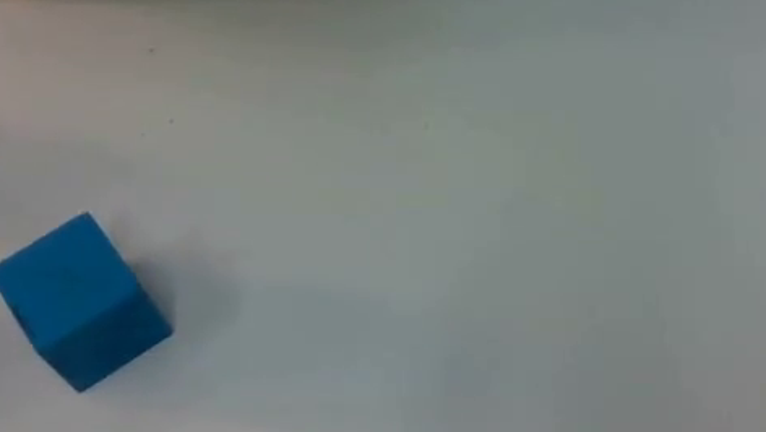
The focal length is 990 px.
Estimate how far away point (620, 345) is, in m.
0.458
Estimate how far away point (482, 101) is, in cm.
52.9
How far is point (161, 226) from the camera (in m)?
0.496
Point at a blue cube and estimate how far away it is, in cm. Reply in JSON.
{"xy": [80, 299], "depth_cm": 42.3}
